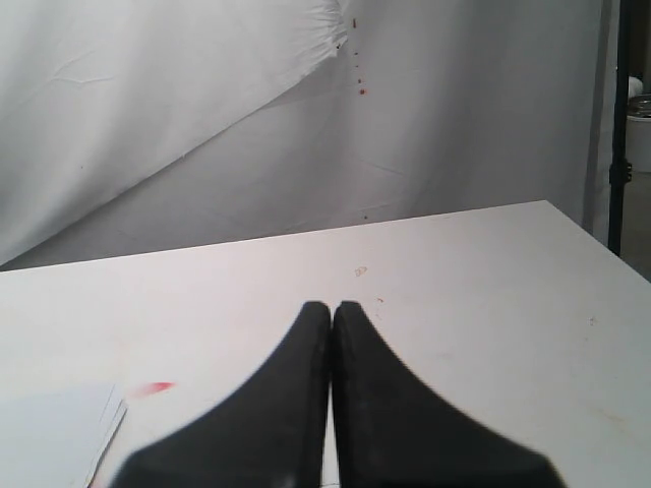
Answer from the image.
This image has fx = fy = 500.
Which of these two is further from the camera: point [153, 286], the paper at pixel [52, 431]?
point [153, 286]

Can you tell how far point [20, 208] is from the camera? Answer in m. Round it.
0.95

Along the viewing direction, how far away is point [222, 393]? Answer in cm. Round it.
43

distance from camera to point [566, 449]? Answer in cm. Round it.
34

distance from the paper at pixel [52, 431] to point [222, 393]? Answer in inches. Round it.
5

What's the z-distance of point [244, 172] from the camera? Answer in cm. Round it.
95

